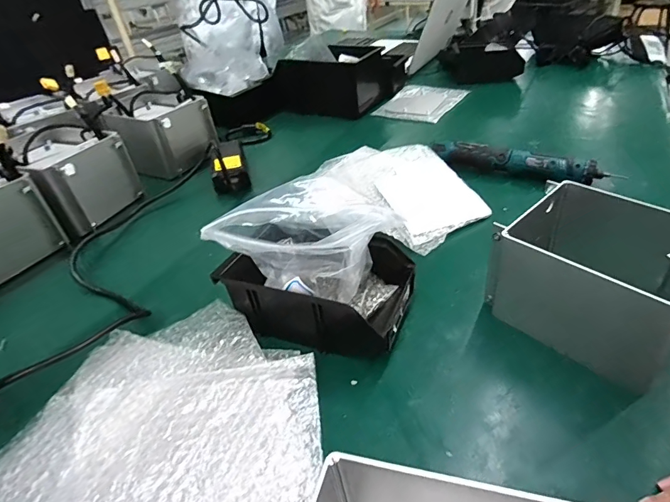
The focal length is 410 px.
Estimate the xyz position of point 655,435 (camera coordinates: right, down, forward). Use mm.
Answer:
(248, 143, 287)

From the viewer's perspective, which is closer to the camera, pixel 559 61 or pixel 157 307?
pixel 157 307

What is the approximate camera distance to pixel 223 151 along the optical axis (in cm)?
72.9

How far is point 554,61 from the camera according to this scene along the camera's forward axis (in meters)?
1.050

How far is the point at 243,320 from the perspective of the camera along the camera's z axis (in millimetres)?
406

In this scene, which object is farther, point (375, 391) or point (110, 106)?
point (110, 106)

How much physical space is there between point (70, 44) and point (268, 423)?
4.770 feet

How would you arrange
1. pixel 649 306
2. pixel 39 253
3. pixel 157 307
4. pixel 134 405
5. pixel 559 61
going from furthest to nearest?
pixel 559 61 → pixel 39 253 → pixel 157 307 → pixel 134 405 → pixel 649 306

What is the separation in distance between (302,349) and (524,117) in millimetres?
718

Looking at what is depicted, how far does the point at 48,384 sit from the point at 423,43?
1104 millimetres

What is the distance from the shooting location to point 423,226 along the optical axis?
51.8 cm

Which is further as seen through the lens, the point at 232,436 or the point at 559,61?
the point at 559,61

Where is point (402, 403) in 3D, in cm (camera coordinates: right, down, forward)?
(6.0, 13.2, 34.7)

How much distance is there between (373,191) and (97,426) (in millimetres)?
401

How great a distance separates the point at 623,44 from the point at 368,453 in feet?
4.136

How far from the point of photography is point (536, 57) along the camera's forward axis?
3.545ft

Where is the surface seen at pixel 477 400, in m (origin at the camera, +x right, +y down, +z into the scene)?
(0.122, 0.127, 0.333)

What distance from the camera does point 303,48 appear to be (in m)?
0.914

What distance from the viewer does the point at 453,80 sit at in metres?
1.051

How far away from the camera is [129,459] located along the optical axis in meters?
0.315

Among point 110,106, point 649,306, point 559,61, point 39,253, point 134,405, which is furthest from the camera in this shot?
point 559,61

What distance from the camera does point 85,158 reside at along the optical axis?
607 millimetres
